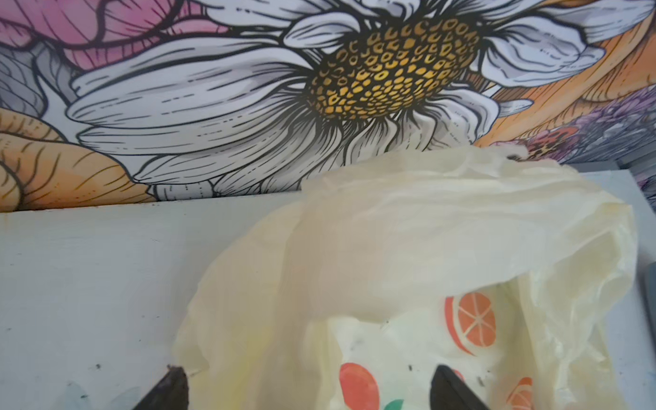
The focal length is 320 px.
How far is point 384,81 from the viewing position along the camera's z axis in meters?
0.197

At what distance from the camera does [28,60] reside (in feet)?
0.398

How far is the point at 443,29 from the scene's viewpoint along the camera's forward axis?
0.565 ft

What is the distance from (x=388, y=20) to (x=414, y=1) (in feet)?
0.043

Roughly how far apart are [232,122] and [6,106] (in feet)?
0.338

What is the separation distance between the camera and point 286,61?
160 mm

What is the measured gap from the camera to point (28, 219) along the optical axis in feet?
0.657

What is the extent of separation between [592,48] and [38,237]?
1.286 ft

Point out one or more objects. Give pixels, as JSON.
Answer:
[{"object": "loose film", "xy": [409, 300]}]

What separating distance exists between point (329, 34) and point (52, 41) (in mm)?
114

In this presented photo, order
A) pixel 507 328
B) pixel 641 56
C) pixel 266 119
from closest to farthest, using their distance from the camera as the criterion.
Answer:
pixel 266 119 → pixel 641 56 → pixel 507 328

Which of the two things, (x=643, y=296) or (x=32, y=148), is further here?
(x=643, y=296)

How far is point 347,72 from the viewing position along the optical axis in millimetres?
179

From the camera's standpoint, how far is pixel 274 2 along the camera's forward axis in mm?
131

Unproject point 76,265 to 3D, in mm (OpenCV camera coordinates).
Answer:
(-166, 37, 201)

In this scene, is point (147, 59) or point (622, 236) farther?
point (622, 236)

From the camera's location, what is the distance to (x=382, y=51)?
173 mm

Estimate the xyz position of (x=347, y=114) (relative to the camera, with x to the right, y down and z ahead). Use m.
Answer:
(0.012, -0.057, 0.216)
